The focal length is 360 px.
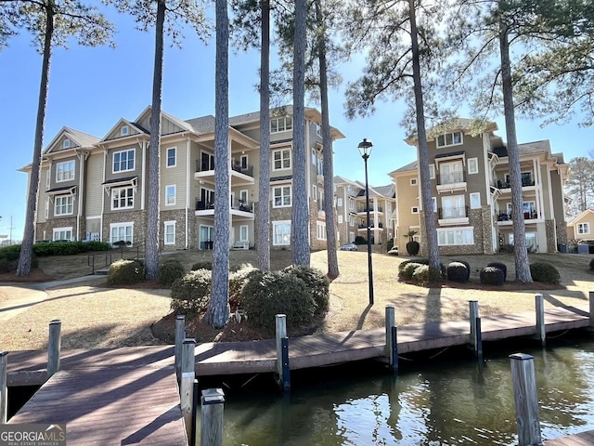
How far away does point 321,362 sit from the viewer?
6.65 meters

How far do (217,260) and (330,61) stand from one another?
520 inches

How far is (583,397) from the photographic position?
5.79 m

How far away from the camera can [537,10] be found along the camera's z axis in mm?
14344

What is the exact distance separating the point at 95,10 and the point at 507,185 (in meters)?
32.6

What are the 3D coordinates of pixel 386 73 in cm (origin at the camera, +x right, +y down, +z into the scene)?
(461, -766, 1847)

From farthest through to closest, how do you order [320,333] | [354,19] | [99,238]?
[99,238], [354,19], [320,333]

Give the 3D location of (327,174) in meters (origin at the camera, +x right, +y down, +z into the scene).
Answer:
(1.45, -2.34, 17.25)

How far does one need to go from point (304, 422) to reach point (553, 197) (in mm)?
38370

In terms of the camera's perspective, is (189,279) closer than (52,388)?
No

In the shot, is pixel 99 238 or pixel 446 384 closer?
pixel 446 384

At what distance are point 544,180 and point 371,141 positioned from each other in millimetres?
29283

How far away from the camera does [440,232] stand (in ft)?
100

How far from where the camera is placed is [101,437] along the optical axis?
361 centimetres

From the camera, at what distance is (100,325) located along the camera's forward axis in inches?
361

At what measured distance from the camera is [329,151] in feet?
56.9

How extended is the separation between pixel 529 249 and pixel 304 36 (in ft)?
92.8

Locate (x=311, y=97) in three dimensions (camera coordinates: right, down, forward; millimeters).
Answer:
(742, -6489, 18531)

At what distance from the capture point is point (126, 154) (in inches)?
1125

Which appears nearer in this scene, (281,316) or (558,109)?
(281,316)

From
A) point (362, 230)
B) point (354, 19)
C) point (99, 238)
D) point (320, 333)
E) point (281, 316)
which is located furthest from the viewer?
point (362, 230)

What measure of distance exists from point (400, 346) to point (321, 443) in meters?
3.47

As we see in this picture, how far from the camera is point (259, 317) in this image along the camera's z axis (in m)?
8.48
